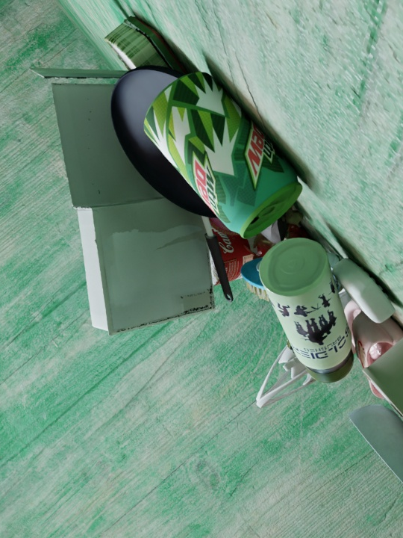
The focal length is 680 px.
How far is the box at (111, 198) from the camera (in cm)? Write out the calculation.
Opposite edges: (102, 70), (160, 322)
True size across the view ≈ 34.4 cm
Size in pixels = √((160 - 102)² + (322 - 70)²) = 259 px
Depth = focal length · true size / size in pixels = 680 · 34.4 / 259 = 90.3 cm
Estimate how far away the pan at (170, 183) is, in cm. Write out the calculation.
Opposite edges: (170, 69), (227, 300)
True size across the view ≈ 29.2 cm
Size in pixels = √((227 - 170)² + (300 - 69)²) = 238 px
Depth = focal length · true size / size in pixels = 680 · 29.2 / 238 = 83.4 cm
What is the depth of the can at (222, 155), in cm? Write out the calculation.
Opposite edges: (165, 87), (278, 219)
True size across the view ≈ 16.2 cm
Size in pixels = √((278 - 165)² + (219 - 87)²) = 174 px
Depth = focal length · true size / size in pixels = 680 · 16.2 / 174 = 63.3 cm
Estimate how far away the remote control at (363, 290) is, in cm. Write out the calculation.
Opposite edges: (340, 260), (387, 319)
True size across the view ≈ 8.2 cm
Size in pixels = √((387 - 340)² + (319 - 260)²) = 75 px
Depth = focal length · true size / size in pixels = 680 · 8.2 / 75 = 74.3 cm
